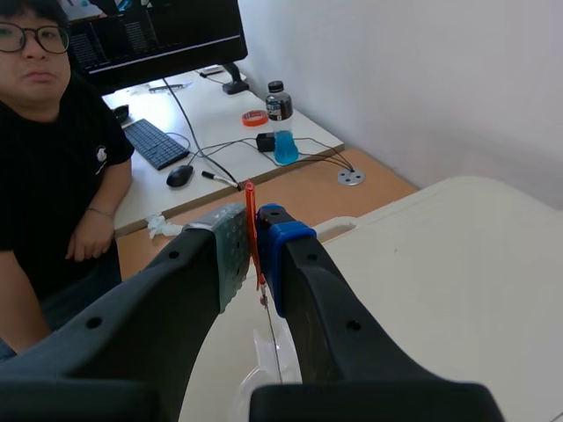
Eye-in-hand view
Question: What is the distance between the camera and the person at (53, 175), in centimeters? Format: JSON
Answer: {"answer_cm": 75}

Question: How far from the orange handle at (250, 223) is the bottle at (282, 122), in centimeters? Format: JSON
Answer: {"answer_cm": 83}

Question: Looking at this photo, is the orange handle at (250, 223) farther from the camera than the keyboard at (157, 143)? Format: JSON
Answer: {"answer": false}

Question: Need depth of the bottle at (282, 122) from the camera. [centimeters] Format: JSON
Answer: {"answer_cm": 92}

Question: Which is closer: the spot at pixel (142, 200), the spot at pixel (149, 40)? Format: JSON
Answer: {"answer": "spot at pixel (142, 200)"}

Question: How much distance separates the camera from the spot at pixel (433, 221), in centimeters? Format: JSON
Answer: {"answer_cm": 43}

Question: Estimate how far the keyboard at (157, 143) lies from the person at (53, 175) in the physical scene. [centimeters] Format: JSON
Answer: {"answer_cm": 45}

